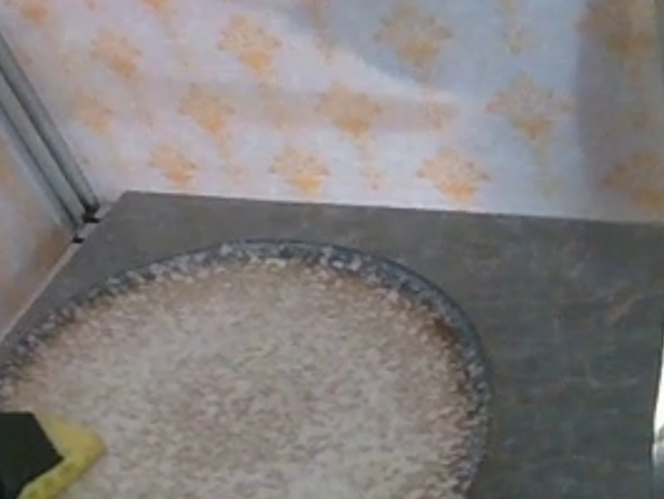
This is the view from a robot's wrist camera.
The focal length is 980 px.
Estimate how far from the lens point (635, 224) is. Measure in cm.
It's about 71.5cm away.

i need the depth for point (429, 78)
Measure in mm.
The camera is 713mm from point (429, 78).

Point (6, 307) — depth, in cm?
Looks like 94.8cm.

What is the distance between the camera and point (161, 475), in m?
Close to 0.494m.

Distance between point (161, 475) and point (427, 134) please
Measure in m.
Looks like 0.362m.

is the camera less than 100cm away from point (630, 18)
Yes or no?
Yes.

